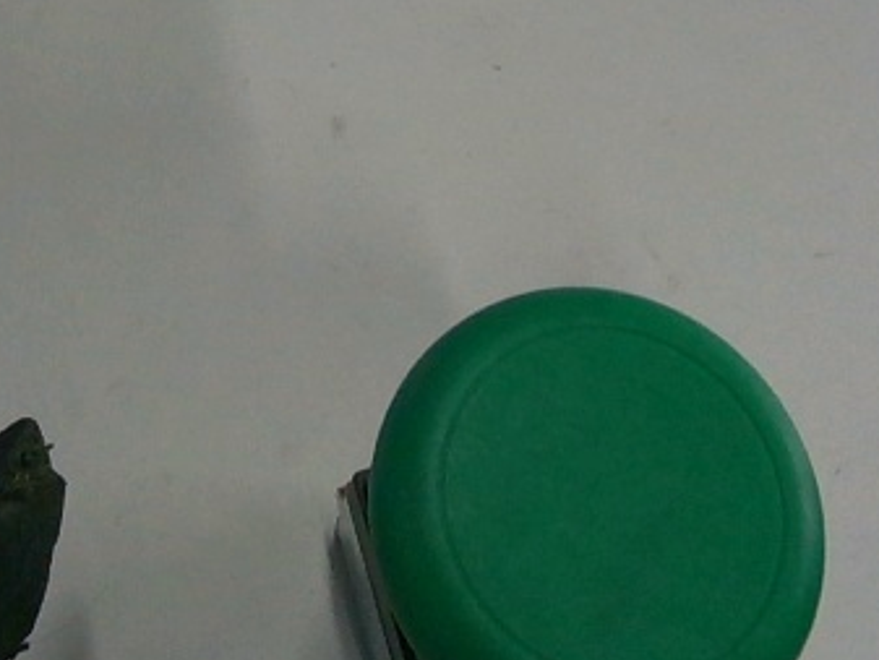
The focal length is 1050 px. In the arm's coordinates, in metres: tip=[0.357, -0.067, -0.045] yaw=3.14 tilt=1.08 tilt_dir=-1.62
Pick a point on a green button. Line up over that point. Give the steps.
Green button: at (598, 523)
Where the gripper would land: (484, 456)
Gap right in the picture ≈ 0.006 m
Gap up in the picture ≈ -0.010 m
Picture right, in the arm's axes = (cos(yaw), sin(yaw)) = (cos(3.14), sin(3.14)) = (-1.000, 0.002)
Picture up, in the arm's axes = (-sin(yaw), cos(yaw)) = (-0.002, -1.000)
Move = gap right · picture right + gap up · picture up = 0.006 · (-1.000, 0.002) + (-0.010) · (-0.002, -1.000) = (-0.006, 0.010) m
New position = tip + move = (0.357, -0.067) + (-0.006, 0.010) = (0.351, -0.057) m
Distance to move = √((-0.006)² + 0.010²) = 0.012 m
Lined up already (within 0.02 m)? 0.012 < 0.02, so yes
